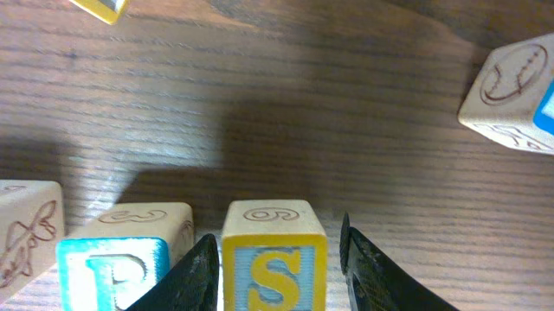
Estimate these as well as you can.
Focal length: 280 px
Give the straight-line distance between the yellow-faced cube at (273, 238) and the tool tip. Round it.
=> 2 centimetres
